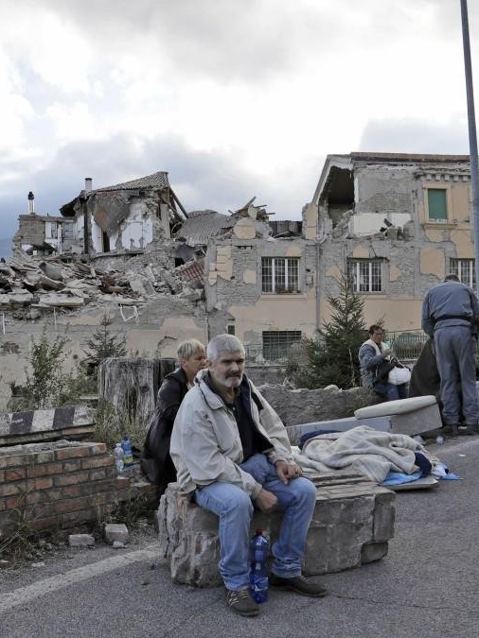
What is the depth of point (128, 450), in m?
6.902
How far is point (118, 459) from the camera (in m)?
6.730
